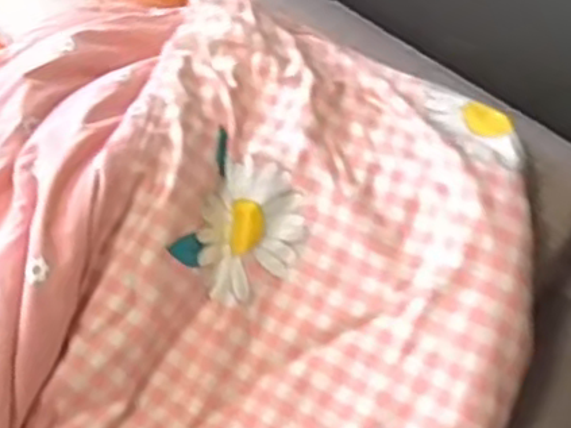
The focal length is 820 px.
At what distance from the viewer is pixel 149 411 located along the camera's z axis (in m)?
0.894

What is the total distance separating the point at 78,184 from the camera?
0.882m

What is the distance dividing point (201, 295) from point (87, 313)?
12.9cm

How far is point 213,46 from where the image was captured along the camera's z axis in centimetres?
103.1

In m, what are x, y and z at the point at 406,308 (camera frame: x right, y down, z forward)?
(0.128, 0.099, 0.883)

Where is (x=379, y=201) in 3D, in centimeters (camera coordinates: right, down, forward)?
(10.5, -1.4, 92.5)

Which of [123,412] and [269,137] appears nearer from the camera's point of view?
[123,412]

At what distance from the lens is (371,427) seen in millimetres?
855

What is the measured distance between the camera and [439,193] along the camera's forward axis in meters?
0.913

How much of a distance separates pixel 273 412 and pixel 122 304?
0.197 meters

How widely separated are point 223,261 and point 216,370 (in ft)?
0.420

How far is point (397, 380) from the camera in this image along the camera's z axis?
0.867 m

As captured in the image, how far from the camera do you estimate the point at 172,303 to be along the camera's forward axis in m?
0.911

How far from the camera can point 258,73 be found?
102.2 cm

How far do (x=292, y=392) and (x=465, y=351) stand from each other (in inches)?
7.37

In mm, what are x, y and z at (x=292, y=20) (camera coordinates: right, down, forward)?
(9, -261, 1092)

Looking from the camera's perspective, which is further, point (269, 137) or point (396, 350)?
point (269, 137)

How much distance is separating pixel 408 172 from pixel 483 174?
0.084m

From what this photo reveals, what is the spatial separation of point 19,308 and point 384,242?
391 mm

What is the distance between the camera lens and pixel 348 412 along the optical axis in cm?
87.0
